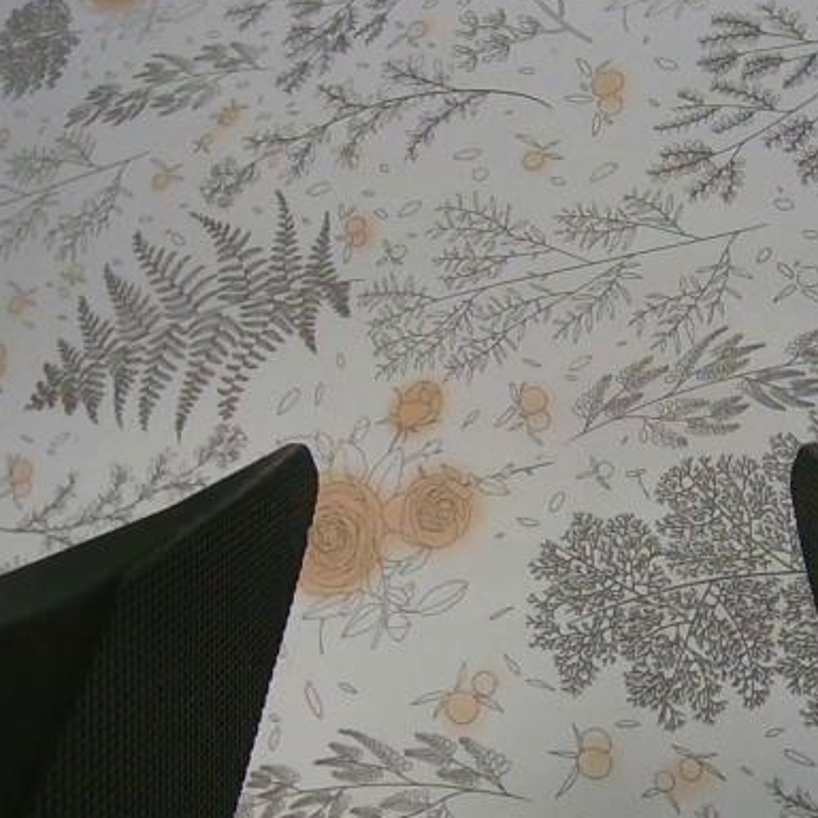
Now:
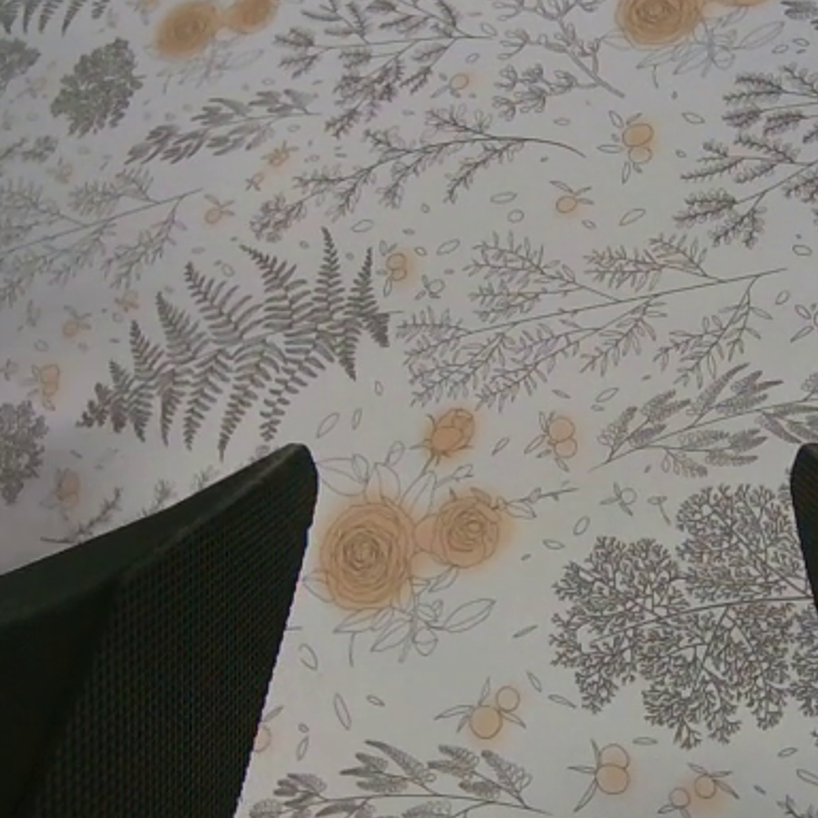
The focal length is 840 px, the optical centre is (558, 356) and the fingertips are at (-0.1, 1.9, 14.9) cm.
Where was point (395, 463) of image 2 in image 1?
[360, 440]
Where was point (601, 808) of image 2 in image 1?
[584, 793]
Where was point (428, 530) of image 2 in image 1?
[397, 510]
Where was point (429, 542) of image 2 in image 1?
[398, 522]
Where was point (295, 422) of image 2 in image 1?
[254, 399]
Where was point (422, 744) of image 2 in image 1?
[398, 732]
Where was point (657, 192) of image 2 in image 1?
[629, 145]
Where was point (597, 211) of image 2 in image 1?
[566, 167]
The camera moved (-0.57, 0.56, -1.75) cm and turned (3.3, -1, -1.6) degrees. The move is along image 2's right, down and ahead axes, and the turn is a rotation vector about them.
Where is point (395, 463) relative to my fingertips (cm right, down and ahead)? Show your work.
In image 1: (360, 440)
Lens distortion: small
Corrected for the turn = (360, 440) rotated by (-3.3, 1, 1.6) degrees = (371, 483)
Disparity in x = 371 − 395 = -24 px
Pixels from centre = 371 − 558 = -187 px
Depth = (focal length × move right − pixels from centre × move ahead) ÷ disparity = (840 × (-0.57) − (-187) × (-1.75)) ÷ (-24) = (-478.8 − 327.25) ÷ (-24) = -806.05 ÷ (-24) = 33.6 cm
Right of the camera = (x − centre x) × depth ÷ focal length = (395 − 558) × 33.6 ÷ 840 = -6.5 cm
Down from the camera = (y − centre y) × depth ÷ focal length = (463 − 356) × 33.6 ÷ 840 = 4.3 cm
Offset = (right, down, depth) − fingertips = (-6.5, 4.3, 33.6) − (-0.1, 1.9, 14.9) = (-6.4, 2.4, 18.7) cm
If I closed now, would that point be between the fingertips? no
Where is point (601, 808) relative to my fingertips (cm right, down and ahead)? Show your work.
In image 1: (584, 793)
Lens distortion: small
Corrected for the turn = (584, 793) rotated by (-3.3, 1, 1.6) degrees = (586, 858)
Disparity in y = 858 − 808 = 50 px
Pixels from centre = 858 − 356 = 502 px
Depth = (focal length × move down − pixels from centre × move ahead) ÷ disparity = (840 × 0.56 − 502 × (-1.75)) ÷ 50 = (470.4 − (-878.5)) ÷ 50 = 1348.9 ÷ 50 = 27.0 cm
Right of the camera ≈ 1.4 cm
Down from the camera ≈ 14.7 cm
Offset = (right, down, depth) − fingertips = (1.4, 14.7, 27.0) − (-0.1, 1.9, 14.9) = (1.5, 12.8, 12.1) cm
If I closed now, would that point be between the fingertips? no
